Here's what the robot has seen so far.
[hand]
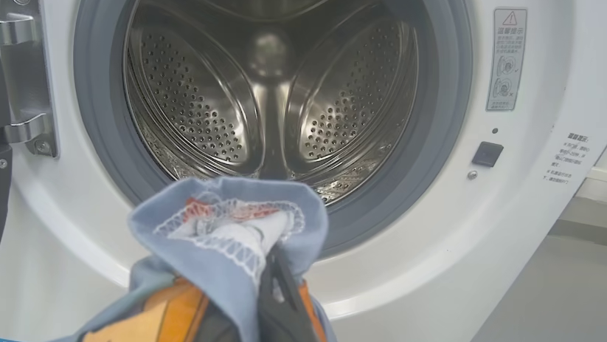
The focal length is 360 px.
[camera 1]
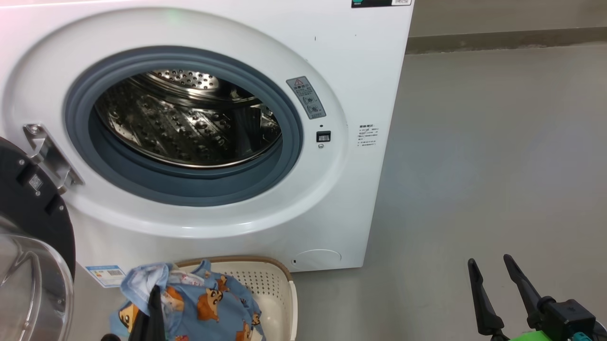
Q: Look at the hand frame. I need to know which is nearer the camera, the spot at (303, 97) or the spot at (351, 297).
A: spot at (351, 297)
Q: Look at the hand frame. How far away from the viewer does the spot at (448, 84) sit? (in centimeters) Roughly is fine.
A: 31
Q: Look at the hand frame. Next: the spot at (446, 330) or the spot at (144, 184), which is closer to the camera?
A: spot at (144, 184)
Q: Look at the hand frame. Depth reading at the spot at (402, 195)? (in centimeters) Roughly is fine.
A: 36
